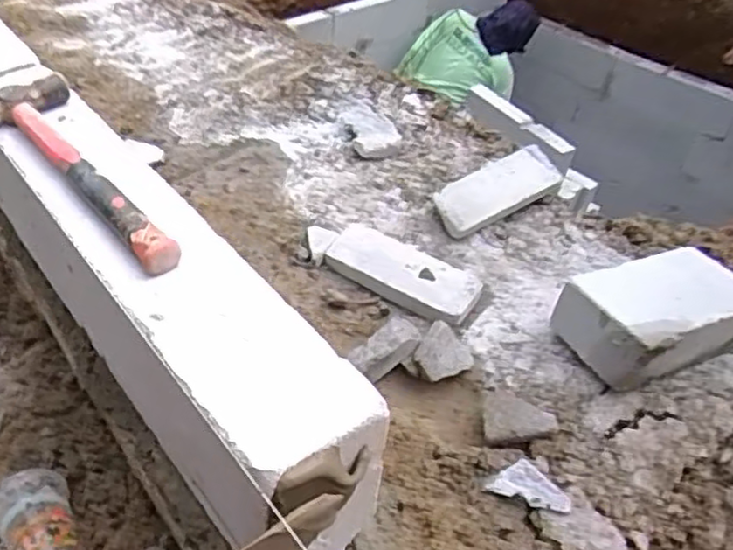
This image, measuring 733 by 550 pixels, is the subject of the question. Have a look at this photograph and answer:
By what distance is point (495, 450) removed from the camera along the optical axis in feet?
2.26

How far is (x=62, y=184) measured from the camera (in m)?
0.55

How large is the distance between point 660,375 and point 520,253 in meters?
0.26

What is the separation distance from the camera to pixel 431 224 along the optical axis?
929mm

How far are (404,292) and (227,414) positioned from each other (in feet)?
1.46

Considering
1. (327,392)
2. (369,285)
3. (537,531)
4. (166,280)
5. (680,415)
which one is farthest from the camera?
(369,285)

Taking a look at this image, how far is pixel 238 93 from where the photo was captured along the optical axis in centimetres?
112.1

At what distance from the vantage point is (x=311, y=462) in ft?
1.26

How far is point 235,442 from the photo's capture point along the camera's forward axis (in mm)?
387

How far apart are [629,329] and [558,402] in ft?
0.34

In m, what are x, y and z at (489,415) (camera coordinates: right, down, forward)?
(0.126, 0.148, 0.706)

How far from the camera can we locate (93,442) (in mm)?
733

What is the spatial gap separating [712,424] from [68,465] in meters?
0.70

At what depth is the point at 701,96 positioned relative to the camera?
7.989 feet

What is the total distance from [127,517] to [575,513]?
0.46m

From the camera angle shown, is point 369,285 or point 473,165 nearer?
point 369,285

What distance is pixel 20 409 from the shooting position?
75.9 cm

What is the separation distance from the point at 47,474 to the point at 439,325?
1.517 ft

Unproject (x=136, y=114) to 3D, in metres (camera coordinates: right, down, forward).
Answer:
(-0.367, -0.254, 1.048)

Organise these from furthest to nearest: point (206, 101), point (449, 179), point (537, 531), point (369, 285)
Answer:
point (206, 101) → point (449, 179) → point (369, 285) → point (537, 531)

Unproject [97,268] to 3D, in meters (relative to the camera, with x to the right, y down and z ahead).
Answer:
(-0.203, -0.005, 0.484)

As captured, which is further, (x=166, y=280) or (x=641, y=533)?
(x=641, y=533)
